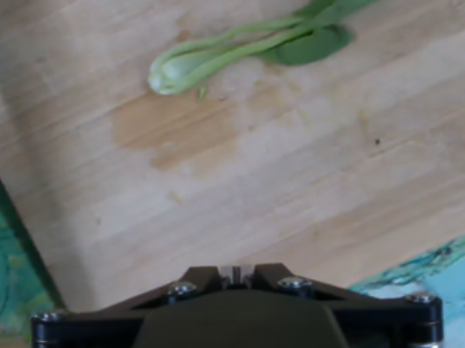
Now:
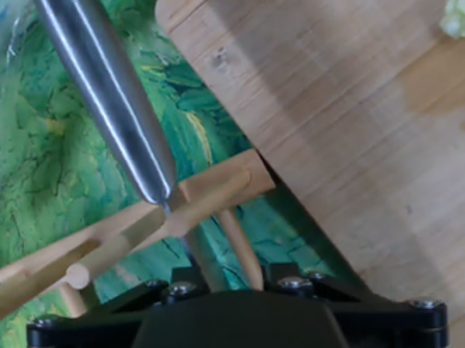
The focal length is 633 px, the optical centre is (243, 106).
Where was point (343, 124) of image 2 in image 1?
[60, 141]
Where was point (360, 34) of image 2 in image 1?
[88, 71]
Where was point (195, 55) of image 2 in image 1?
out of view
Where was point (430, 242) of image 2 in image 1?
[109, 250]
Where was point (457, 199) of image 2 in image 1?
[136, 220]
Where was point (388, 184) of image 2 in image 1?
[85, 197]
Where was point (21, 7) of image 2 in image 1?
out of view
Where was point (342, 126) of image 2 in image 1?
[58, 143]
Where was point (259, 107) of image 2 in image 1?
out of view
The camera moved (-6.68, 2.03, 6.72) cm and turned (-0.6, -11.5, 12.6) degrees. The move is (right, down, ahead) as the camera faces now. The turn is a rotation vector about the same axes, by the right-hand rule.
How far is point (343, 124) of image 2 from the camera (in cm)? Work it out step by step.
Same point in image 1: (60, 141)
Lens distortion: small
With the camera's turn undone = (60, 141) rotated by (0.6, 11.5, -12.6) degrees = (202, 157)
Shift in x = 202 - 343 = -141 px
Pixels from centre = 202 - 243 = -41 px
Depth = (focal length * move right - pixels from centre * move ahead) / shift = (633 * (-6.68) - (-41) * 6.72) / (-141) = (-4228.44 - (-275.52)) / (-141) = -3952.92 / (-141) = 28.0 cm
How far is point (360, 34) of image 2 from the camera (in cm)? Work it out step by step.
Same point in image 1: (88, 71)
Lens distortion: small
With the camera's turn undone = (88, 71) rotated by (0.6, 11.5, -12.6) degrees = (213, 85)
Shift in x = 213 - 360 = -147 px
Pixels from centre = 213 - 243 = -30 px
Depth = (focal length * move right - pixels from centre * move ahead) / shift = (633 * (-6.68) - (-30) * 6.72) / (-147) = (-4228.44 - (-201.6)) / (-147) = -4026.84 / (-147) = 27.4 cm
